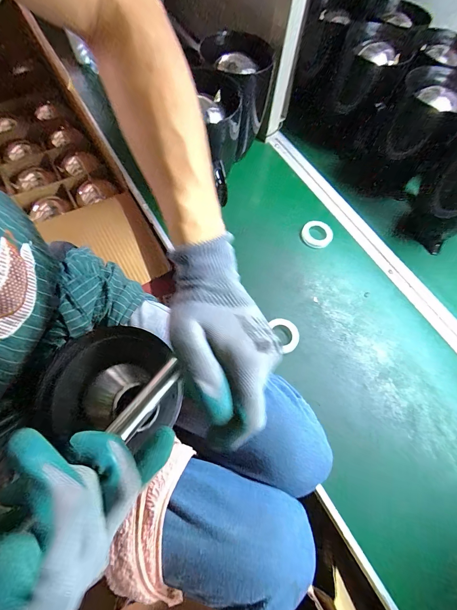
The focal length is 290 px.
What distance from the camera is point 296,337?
48.4 cm

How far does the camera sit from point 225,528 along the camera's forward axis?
0.257m

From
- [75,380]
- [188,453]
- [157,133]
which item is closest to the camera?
[157,133]

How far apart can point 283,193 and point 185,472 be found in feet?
1.855

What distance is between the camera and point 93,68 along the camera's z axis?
76.0cm

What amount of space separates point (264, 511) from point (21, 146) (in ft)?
3.048

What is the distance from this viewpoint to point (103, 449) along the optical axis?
0.600 feet

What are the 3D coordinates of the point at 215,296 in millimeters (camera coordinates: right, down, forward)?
(-10, -6, 223)

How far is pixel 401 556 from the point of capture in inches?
15.58

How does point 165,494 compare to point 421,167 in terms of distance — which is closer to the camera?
point 165,494

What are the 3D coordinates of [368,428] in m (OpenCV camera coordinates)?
(0.216, 0.191, 0.446)

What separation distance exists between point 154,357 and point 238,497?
15.9 cm

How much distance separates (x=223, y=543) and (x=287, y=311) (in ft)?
1.115

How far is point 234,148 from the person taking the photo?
1.890 ft

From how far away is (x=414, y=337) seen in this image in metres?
0.511

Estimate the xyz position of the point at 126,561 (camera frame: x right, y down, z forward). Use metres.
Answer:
(-0.088, 0.220, 0.248)

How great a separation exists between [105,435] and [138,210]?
0.523 m

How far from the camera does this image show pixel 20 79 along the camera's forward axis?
771 mm

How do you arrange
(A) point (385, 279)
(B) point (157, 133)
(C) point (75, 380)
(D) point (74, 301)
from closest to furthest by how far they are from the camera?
1. (B) point (157, 133)
2. (C) point (75, 380)
3. (D) point (74, 301)
4. (A) point (385, 279)

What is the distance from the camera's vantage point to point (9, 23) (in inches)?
27.57

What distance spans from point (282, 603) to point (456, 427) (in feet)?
1.227

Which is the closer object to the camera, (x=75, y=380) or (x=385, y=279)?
(x=75, y=380)

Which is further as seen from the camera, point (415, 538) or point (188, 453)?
point (415, 538)
